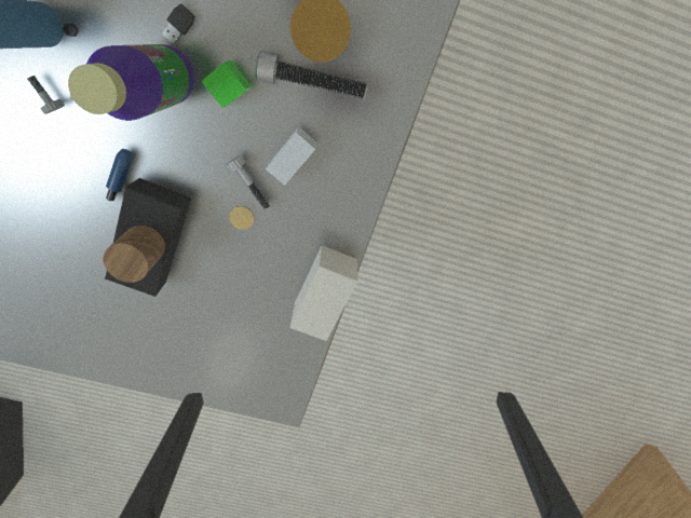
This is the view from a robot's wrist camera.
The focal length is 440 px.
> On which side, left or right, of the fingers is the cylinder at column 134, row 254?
left
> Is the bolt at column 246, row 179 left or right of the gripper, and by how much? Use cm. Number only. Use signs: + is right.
-9.7
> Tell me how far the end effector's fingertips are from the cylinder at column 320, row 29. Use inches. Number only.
12.4
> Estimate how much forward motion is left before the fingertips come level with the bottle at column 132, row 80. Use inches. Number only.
8.7
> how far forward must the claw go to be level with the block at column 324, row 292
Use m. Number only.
0.274
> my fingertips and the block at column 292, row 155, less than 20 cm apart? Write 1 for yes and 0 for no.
0
